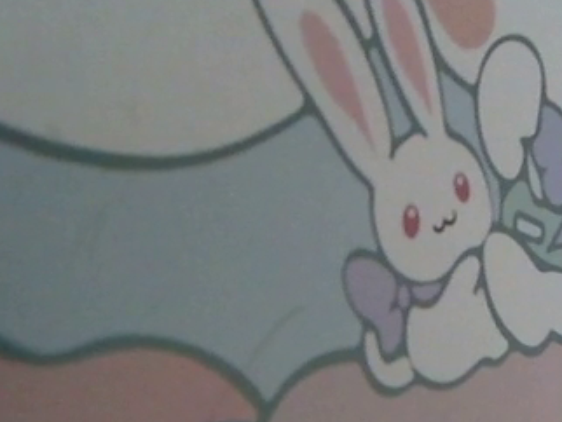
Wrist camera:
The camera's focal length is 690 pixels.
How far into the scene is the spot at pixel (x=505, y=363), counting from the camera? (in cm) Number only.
6.8
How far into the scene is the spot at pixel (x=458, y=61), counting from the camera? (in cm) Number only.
6.2
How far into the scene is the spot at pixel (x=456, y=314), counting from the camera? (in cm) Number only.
6.4
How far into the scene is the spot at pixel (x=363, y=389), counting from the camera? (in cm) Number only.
6.0
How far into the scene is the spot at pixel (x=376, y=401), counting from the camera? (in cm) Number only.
6.0
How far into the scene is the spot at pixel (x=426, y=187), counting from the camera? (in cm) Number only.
6.1
